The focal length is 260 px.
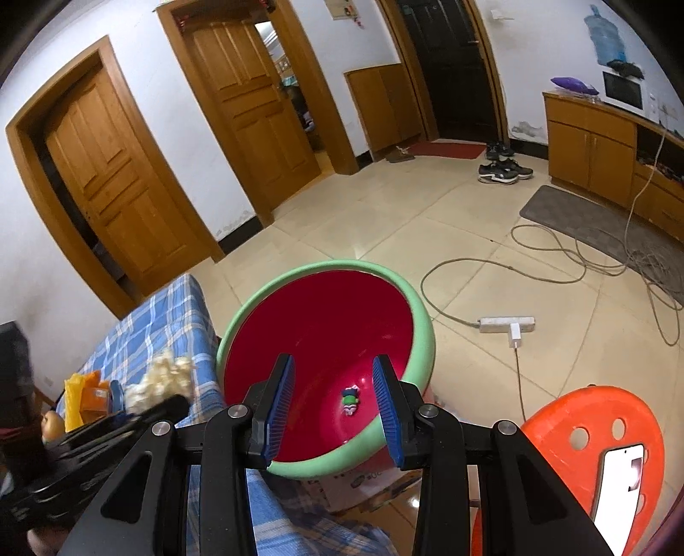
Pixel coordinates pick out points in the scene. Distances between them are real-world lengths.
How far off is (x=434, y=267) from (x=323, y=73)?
177.2 centimetres

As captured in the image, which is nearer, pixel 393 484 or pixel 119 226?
pixel 393 484

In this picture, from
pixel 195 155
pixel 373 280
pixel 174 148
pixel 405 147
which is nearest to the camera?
pixel 373 280

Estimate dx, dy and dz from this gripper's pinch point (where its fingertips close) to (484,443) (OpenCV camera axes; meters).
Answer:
(0.045, 0.010, -0.067)

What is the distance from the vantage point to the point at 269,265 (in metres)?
1.479

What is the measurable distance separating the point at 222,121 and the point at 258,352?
5.685 feet

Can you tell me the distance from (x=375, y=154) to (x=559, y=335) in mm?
2111

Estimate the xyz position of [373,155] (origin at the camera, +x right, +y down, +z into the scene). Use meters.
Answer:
(0.340, -1.237, 2.151)

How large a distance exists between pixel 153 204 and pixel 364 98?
6.237 ft

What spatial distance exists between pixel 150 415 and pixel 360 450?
0.143 meters

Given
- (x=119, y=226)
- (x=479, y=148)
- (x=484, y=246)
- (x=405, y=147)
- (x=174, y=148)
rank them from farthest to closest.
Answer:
(x=405, y=147), (x=479, y=148), (x=119, y=226), (x=174, y=148), (x=484, y=246)

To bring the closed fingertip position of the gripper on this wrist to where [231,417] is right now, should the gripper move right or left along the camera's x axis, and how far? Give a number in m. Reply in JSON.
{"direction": "left", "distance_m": 0.035}

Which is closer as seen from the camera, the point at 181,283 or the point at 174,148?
the point at 181,283

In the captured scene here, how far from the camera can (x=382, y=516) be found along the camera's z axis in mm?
319

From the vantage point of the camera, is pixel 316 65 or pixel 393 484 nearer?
pixel 393 484

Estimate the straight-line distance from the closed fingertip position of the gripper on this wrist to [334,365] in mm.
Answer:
317

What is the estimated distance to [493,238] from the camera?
39.31 inches

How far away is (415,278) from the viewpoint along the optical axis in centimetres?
100.8

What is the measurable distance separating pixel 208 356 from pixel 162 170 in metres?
1.689

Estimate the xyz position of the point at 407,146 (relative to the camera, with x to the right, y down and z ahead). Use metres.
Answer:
(0.704, -1.456, 2.273)

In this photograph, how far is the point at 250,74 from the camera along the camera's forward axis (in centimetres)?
154.3

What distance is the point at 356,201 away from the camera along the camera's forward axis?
66.64 inches

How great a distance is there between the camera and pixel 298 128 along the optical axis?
208.7 centimetres

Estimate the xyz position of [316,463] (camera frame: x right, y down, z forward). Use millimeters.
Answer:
(-14, 123, 161)

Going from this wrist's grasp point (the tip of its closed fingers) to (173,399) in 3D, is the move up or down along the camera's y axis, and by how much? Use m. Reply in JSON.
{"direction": "down", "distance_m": 0.038}

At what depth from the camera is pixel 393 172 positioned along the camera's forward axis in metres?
1.880

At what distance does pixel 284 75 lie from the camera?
2.022m
